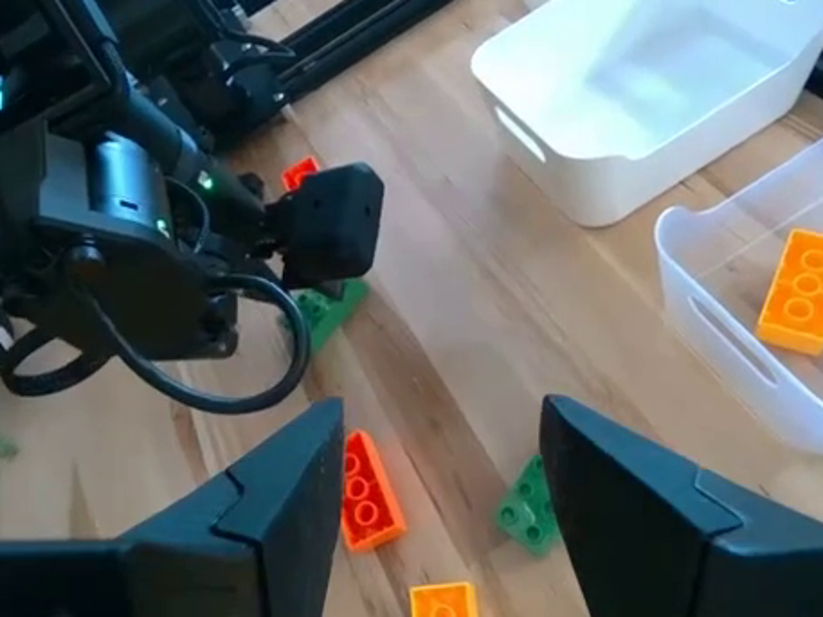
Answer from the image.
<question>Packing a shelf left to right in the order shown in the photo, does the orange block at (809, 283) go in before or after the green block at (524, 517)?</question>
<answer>after</answer>
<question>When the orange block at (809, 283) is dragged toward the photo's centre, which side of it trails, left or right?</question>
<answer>right</answer>
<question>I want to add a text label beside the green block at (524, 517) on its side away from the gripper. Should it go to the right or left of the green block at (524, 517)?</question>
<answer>right</answer>
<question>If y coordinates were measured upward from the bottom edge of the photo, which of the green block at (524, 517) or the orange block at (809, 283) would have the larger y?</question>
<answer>the orange block</answer>
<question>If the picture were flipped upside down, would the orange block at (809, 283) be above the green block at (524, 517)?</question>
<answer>no</answer>
